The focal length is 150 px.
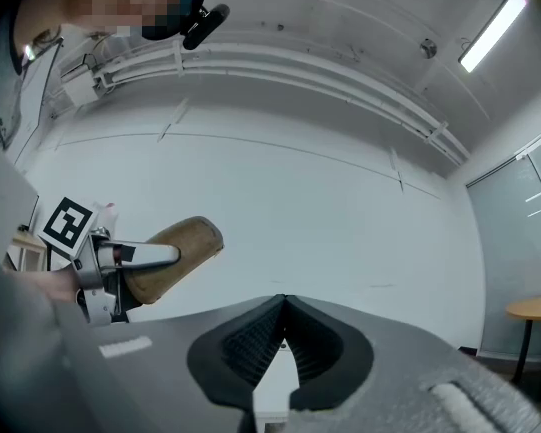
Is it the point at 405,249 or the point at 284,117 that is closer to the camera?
the point at 405,249

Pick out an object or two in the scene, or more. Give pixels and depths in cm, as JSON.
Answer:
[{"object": "case", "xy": [193, 245], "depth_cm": 21.9}]

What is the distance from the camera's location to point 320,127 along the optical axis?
1367mm

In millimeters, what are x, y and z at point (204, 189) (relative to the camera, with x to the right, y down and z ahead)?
(-451, -185, 998)

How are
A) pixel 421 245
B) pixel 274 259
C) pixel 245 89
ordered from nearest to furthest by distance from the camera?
pixel 274 259, pixel 421 245, pixel 245 89

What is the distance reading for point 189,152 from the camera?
1087 millimetres

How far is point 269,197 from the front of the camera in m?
1.021

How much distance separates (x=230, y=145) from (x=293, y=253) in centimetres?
94.3

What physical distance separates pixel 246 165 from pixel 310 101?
48.65 inches

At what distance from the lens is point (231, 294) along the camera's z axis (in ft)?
2.633

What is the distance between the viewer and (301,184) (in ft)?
3.538

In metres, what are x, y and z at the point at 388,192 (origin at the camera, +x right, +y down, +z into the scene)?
(1.077, -0.235, 1.147)

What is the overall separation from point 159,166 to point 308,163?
3.841 feet

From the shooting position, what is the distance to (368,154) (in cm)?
132.1

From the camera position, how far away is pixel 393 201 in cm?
112.0

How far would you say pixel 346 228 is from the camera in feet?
3.266

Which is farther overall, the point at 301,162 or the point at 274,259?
the point at 301,162

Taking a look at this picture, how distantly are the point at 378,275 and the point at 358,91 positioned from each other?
5.116 feet
